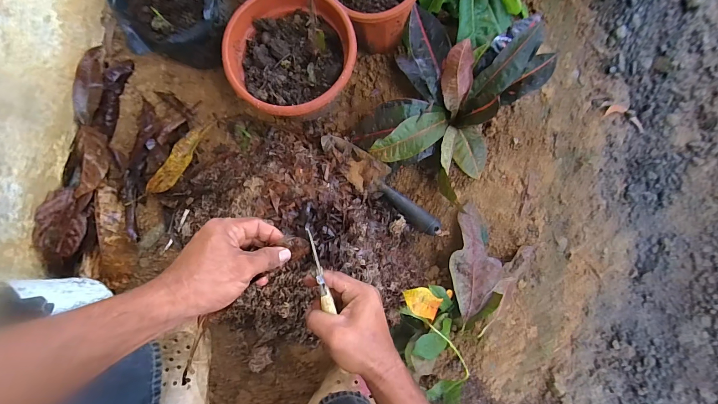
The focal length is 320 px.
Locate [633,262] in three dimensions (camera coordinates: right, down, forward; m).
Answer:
(0.632, 0.139, 0.745)

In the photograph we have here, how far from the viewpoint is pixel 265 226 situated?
0.344 metres

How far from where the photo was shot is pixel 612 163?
2.436 ft

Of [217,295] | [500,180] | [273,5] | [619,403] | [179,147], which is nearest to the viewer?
[217,295]

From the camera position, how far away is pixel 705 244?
0.752 metres

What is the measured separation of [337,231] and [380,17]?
0.341 m

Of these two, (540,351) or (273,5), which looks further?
(540,351)

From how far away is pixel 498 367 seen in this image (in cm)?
62.0

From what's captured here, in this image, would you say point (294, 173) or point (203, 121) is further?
point (203, 121)

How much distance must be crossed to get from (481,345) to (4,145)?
0.823 m

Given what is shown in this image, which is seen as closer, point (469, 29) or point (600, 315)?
point (469, 29)

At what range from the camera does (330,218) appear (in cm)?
52.1

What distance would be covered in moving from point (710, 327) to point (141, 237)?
1227mm

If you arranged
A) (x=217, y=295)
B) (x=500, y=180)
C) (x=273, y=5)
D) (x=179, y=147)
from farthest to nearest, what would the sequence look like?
(x=500, y=180)
(x=179, y=147)
(x=273, y=5)
(x=217, y=295)

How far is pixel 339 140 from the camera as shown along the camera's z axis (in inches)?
23.00

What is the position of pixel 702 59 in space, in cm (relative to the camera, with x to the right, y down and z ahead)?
(79.3, -32.8, 74.8)

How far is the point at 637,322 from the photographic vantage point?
0.743 m

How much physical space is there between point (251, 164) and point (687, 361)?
1.052 m

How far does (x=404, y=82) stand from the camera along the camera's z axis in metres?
0.618

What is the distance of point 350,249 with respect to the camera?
1.715 ft

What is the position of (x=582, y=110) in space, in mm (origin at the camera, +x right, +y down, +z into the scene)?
(487, -200, 708)

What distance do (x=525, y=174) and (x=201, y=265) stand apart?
0.617m

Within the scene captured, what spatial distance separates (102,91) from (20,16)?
0.135 meters
